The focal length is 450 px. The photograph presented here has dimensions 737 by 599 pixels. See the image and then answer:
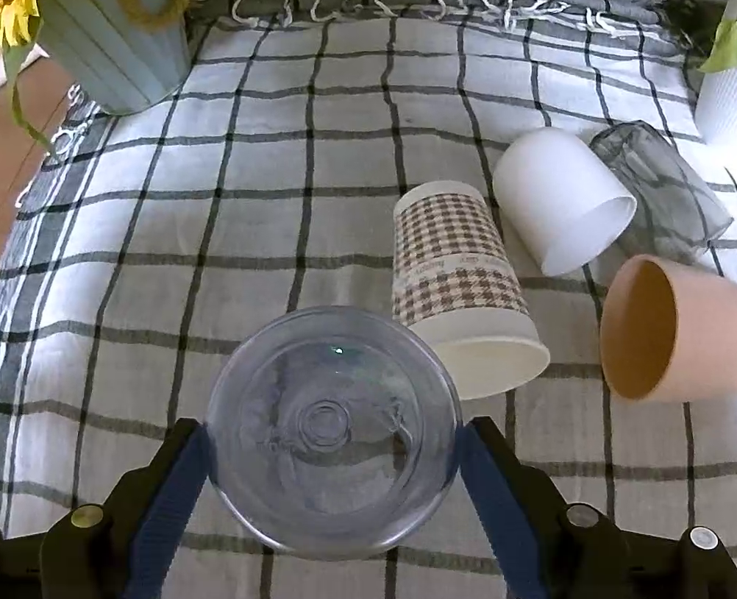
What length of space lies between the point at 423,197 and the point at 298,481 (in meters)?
0.152

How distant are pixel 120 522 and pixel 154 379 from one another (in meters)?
0.181

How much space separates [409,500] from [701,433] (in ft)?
0.710

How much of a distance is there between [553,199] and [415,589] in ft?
0.658

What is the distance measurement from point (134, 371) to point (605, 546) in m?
0.244

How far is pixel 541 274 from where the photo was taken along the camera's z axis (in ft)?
0.827

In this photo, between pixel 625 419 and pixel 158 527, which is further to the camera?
pixel 625 419

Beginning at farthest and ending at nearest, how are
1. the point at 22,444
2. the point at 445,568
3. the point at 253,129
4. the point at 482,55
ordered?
the point at 482,55, the point at 253,129, the point at 22,444, the point at 445,568

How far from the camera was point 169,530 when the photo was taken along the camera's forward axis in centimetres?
7.7

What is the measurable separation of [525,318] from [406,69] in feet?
0.821

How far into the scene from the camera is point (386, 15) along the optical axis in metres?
0.361

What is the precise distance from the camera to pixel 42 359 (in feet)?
0.774

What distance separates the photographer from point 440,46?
34.4cm

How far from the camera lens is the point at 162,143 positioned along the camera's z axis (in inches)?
12.18

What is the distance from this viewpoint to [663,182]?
0.222m

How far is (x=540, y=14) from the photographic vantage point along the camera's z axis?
353 mm

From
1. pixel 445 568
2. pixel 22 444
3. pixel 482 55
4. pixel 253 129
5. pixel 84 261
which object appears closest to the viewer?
pixel 445 568

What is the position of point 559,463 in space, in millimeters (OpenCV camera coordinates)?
(99, 83, 207)

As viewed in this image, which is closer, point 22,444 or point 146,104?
point 22,444

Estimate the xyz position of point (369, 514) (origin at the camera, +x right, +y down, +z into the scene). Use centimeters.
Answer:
(0.1, 5.2, 10.2)

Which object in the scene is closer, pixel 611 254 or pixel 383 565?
pixel 383 565

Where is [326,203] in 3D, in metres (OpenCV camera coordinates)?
(-0.026, -0.060, 0.278)

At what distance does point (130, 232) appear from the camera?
27.5cm
